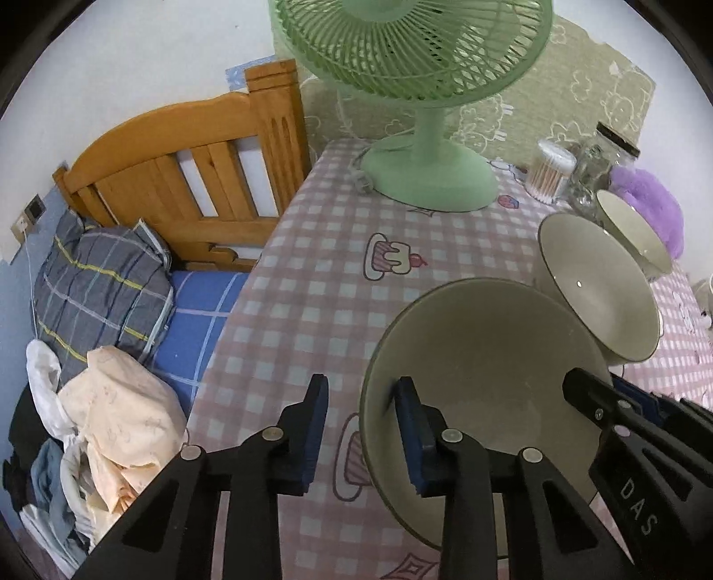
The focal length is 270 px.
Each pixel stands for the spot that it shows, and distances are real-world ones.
From point x=129, y=280 to point x=292, y=129 it is 51 cm.
Point x=176, y=402 lies at roughly 41 cm from the camera.
The distance of point x=304, y=534 from point x=360, y=124 is about 48 cm.
The distance of point x=213, y=414 from point x=249, y=268 is about 58 cm.
The camera sees point x=129, y=280 at a depth of 48 cm.
Between point x=304, y=534 and point x=249, y=268, the one lying at greater depth is point x=249, y=268.
Point x=360, y=124 has a depth from the camera of 35 cm.
